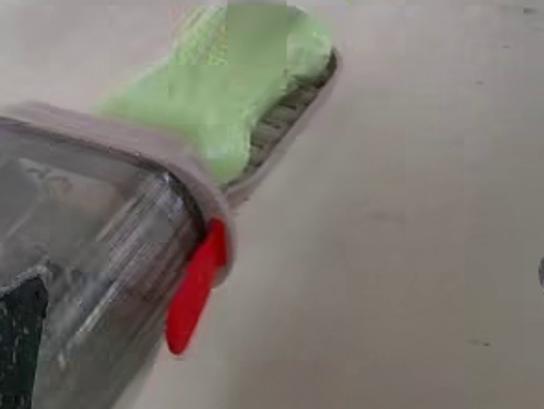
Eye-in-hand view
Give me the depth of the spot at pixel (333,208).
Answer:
Roughly 20.8 cm from the viewpoint.
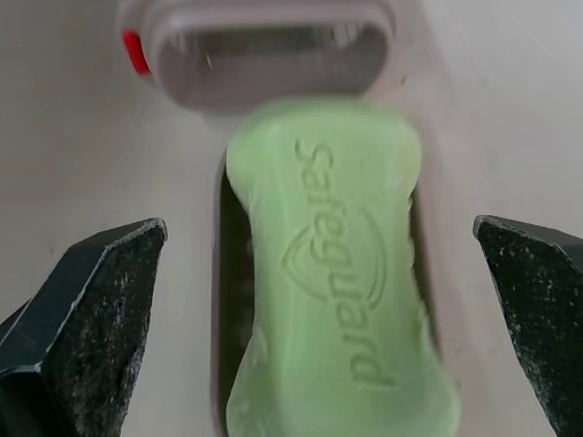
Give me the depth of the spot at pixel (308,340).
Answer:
Roughly 9.3 cm from the viewpoint.
